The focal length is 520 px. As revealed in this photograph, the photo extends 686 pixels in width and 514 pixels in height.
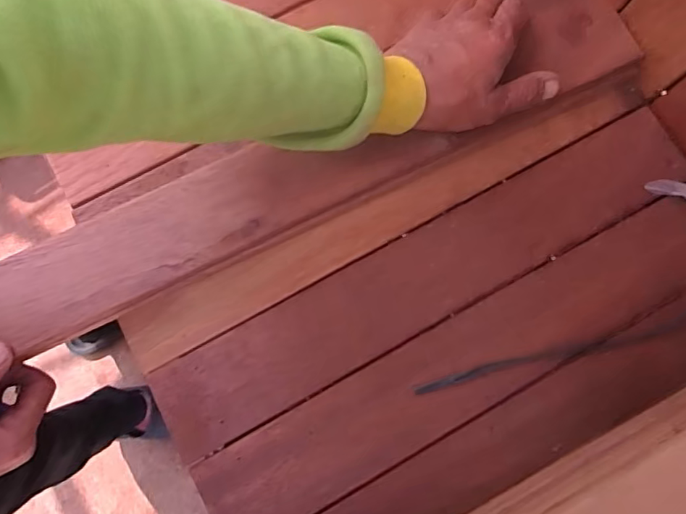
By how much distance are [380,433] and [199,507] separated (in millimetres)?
939

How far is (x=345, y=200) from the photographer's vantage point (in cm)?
36.5

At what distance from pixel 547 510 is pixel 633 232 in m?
0.208

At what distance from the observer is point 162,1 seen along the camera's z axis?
21.8cm

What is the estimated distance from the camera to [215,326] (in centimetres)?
36.8

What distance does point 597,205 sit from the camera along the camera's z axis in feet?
1.246

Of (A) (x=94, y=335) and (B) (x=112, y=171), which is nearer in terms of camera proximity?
(B) (x=112, y=171)

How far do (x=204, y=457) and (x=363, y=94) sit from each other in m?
0.254

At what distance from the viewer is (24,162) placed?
127.8cm

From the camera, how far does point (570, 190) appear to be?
1.255 feet

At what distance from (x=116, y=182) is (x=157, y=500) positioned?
0.980 meters

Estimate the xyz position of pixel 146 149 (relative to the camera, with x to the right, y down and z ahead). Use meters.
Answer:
(-0.146, -0.080, 0.388)

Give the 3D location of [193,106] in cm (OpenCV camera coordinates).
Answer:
(-7.0, -7.1, 24.3)

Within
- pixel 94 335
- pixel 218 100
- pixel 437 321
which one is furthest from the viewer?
pixel 94 335

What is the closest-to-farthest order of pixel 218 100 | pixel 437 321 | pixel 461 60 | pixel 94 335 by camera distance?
pixel 218 100, pixel 461 60, pixel 437 321, pixel 94 335

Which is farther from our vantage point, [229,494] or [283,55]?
[229,494]

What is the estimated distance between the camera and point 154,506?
113.9 cm

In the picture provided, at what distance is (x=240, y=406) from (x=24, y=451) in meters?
0.137

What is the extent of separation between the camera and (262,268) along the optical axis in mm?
373

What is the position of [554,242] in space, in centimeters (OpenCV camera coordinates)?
(15.4, -1.1, 37.6)

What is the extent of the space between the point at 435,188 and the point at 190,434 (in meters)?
0.242

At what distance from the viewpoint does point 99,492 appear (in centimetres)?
113.5

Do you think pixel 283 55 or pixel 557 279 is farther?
pixel 557 279
